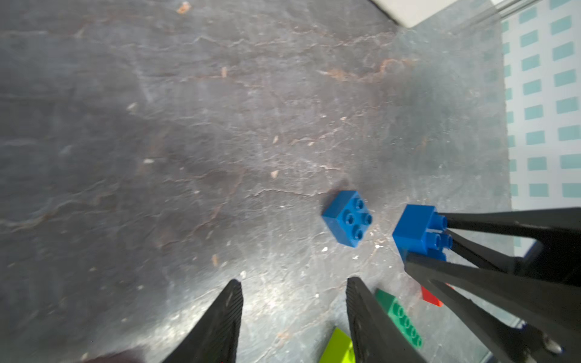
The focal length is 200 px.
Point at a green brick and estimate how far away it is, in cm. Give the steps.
Location: (388, 301)
Opposite edges: (379, 289), (420, 347)
Size in pixels = sqrt((420 - 379)^2 + (347 - 289)^2) = 71 px
Physical size ≈ 6.7 cm
Distance from the camera = focal length * physical size / size in pixels = 200 * 6.7 / 71 = 18.9 cm
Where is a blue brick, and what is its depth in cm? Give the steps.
Location: (348, 218)
Opposite edges: (331, 203), (365, 231)
Size in pixels = sqrt((365 - 331)^2 + (231 - 203)^2) = 44 px
Physical size ≈ 3.5 cm
Distance from the camera = focal length * physical size / size in pixels = 200 * 3.5 / 44 = 15.9 cm
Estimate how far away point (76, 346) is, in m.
0.09
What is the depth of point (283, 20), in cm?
16.3
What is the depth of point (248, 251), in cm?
13.8
